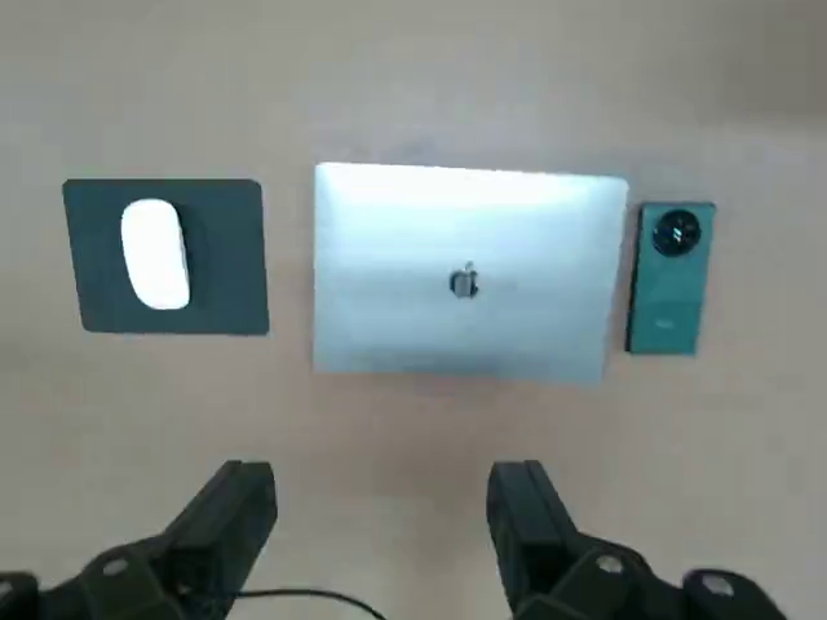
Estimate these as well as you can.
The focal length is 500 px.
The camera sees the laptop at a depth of 511 mm.
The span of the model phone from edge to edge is 75 mm.
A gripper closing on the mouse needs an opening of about 63 mm.
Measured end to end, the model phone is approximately 155 mm.
